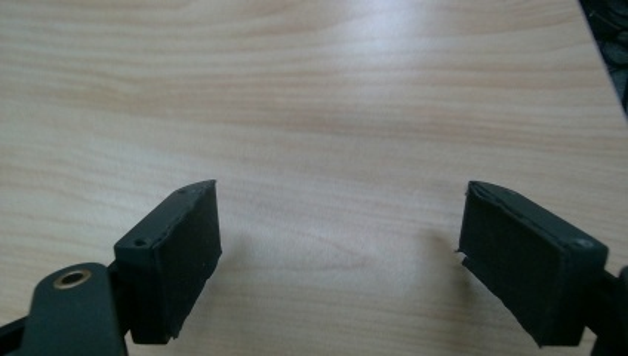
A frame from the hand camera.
The distance separating the surface at [99, 192] and the surface at [294, 54] is roughly one hundred three millimetres.
The distance separating the surface at [419, 202] and the surface at [610, 155] is roughly eighty-three millimetres.
The distance separating the surface at [350, 319] and the surface at [141, 43] is roughly one hundred sixty millimetres.
The surface at [335, 310] has a depth from the camera of one hundred ten millimetres.
The surface at [350, 319] is at a depth of one hundred nine millimetres.
Of the pair the surface at [419, 202] and the surface at [294, 54], the one farther out is the surface at [294, 54].
Looking through the camera, the surface at [610, 155] is about one hundred thirty-one millimetres away.
